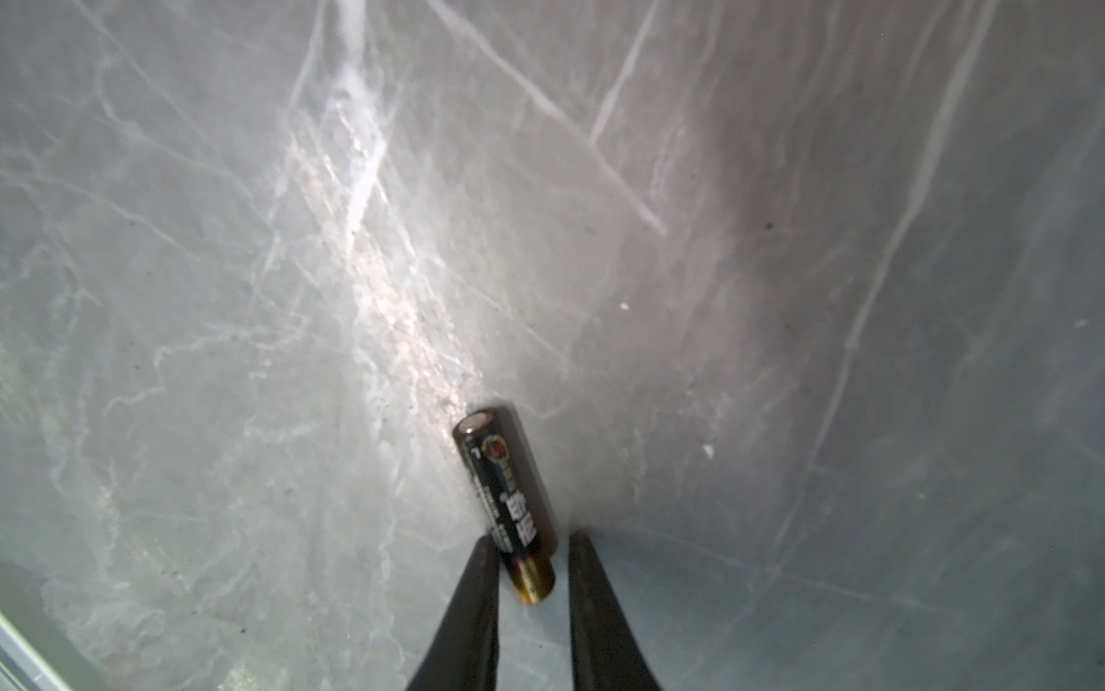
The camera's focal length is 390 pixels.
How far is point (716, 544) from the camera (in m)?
0.092
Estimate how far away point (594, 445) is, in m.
0.088
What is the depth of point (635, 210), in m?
0.073
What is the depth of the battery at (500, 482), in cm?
8.9
